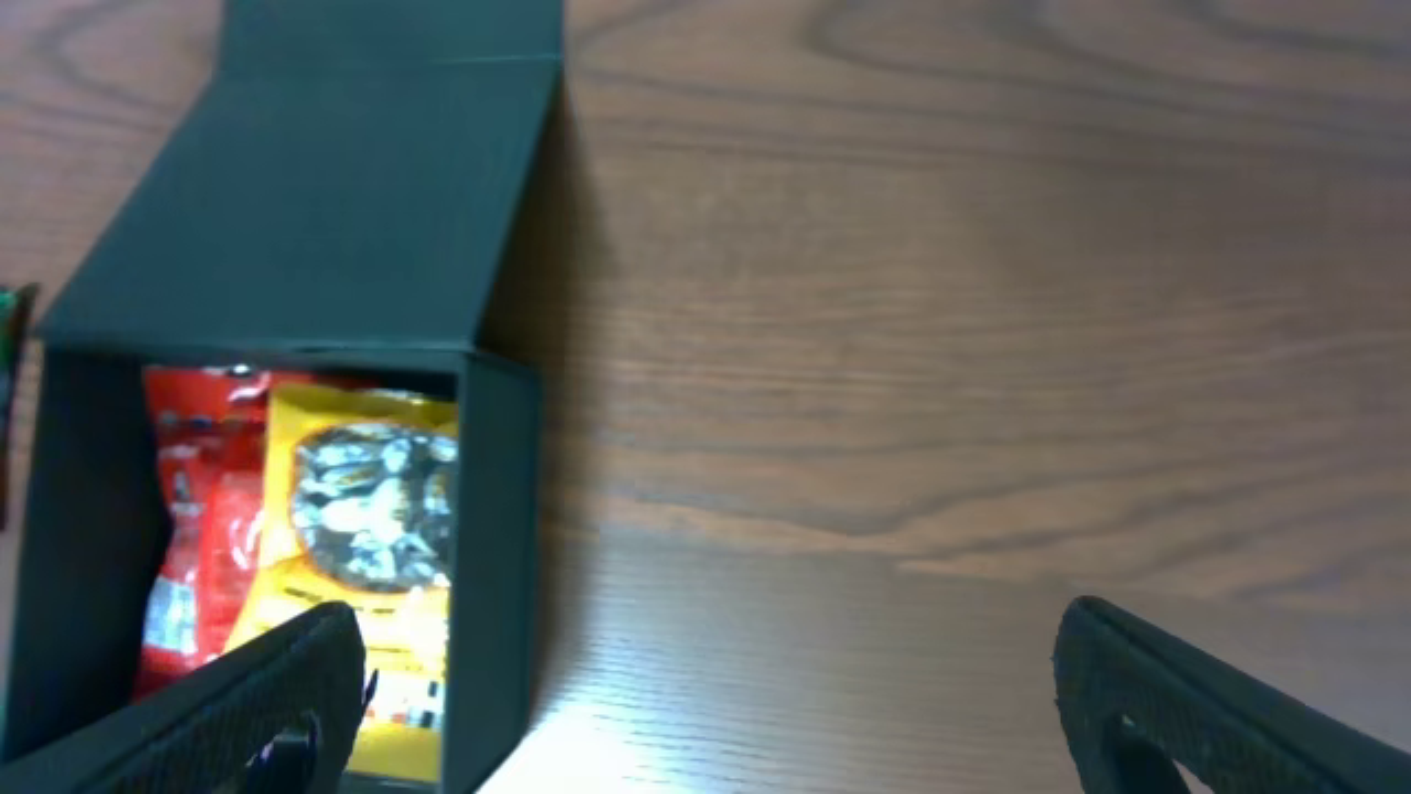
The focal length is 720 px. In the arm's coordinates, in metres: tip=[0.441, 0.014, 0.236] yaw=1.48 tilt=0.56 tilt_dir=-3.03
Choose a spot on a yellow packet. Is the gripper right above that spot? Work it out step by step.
Yellow packet: at (360, 459)
Spot straight below the gripper: (765, 530)
Error right in the picture ≈ -0.173 m
Error up in the picture ≈ 0.030 m
Picture right, in the arm's axes = (cos(yaw), sin(yaw)) = (cos(1.48), sin(1.48)) = (0.091, 0.996)
Picture up, in the arm's axes = (-sin(yaw), cos(yaw)) = (-0.996, 0.091)
Move = error right × picture right + error up × picture up = -0.173 × (0.091, 0.996) + 0.030 × (-0.996, 0.091) = (-0.046, -0.170) m
Target = tip + move = (0.441, 0.014) + (-0.046, -0.170) = (0.395, -0.156) m
Length of the move = √((-0.046)² + (-0.170)²) = 0.176 m
Lined up (within 0.02 m)? 0.176 ≥ 0.02, so no
